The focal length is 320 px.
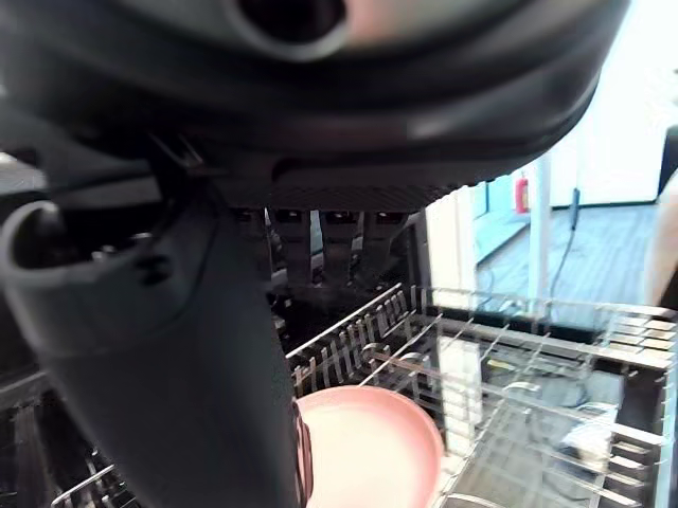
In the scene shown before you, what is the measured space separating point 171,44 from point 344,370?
475mm

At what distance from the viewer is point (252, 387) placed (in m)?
0.067

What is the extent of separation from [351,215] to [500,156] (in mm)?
67

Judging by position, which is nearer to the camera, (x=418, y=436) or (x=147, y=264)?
(x=147, y=264)

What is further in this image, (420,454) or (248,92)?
(420,454)

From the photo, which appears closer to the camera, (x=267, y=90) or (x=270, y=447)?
(x=267, y=90)

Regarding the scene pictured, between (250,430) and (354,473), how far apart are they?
313mm

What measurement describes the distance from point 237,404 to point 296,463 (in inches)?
1.66

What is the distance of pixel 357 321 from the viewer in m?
0.512

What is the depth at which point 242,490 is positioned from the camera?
7.4 centimetres

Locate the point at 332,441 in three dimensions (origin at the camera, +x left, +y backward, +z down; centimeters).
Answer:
(0.6, -35.9, 20.0)

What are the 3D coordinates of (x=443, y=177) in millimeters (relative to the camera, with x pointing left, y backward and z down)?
(-21, -63, -17)

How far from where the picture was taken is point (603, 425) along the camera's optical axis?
32.9 cm

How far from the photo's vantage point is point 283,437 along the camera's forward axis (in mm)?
79

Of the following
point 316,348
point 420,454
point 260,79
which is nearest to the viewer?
point 260,79

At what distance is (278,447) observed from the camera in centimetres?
7.8

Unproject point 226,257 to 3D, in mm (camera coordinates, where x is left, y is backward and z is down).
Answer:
(21, -61, -1)

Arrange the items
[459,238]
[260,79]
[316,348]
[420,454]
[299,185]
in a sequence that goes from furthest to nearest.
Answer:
1. [459,238]
2. [316,348]
3. [420,454]
4. [299,185]
5. [260,79]

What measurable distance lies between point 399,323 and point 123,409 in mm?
542

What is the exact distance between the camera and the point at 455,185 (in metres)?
0.067

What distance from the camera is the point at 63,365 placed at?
0.160 feet

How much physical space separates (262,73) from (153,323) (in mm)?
41

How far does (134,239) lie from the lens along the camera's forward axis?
1.88 inches
